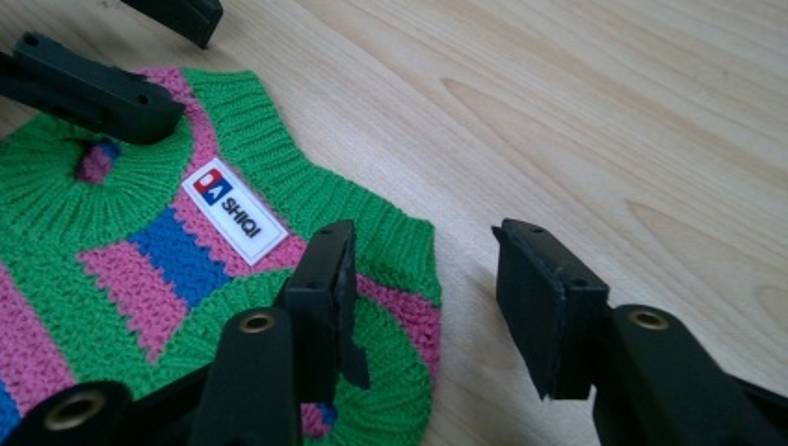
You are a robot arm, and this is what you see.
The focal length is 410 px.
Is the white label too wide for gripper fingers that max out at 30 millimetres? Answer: no
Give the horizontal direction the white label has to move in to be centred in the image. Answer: right
